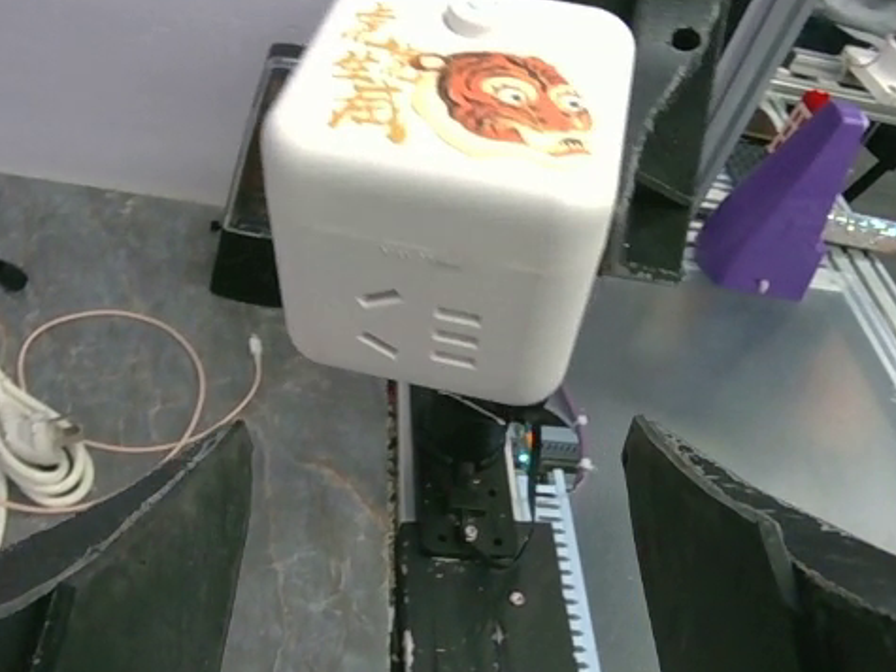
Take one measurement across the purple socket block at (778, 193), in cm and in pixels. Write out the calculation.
True span ≈ 18.0 cm
Edge pixels: (744, 292), (803, 122)
Span in pixels = √((803 − 744)² + (292 − 122)²) = 180 px
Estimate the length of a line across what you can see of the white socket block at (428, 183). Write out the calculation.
True span ≈ 5.4 cm
Edge pixels: (262, 153), (611, 216)
Span in pixels = √((611 − 262)² + (216 − 153)²) = 355 px
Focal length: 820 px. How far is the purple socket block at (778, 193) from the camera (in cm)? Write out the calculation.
Distance from the camera = focal length × true span / span in pixels = 820 × 18.0 / 180 = 82.0 cm
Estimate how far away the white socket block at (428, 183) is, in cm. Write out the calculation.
Distance from the camera = focal length × true span / span in pixels = 820 × 5.4 / 355 = 12.5 cm
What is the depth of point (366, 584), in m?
0.533
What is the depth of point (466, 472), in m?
0.593
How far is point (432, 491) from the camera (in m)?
0.581
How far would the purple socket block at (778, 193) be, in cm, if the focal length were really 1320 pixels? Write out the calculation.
Distance from the camera = focal length × true span / span in pixels = 1320 × 18.0 / 180 = 132.0 cm
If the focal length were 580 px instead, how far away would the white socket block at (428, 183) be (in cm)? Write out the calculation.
Distance from the camera = focal length × true span / span in pixels = 580 × 5.4 / 355 = 8.8 cm
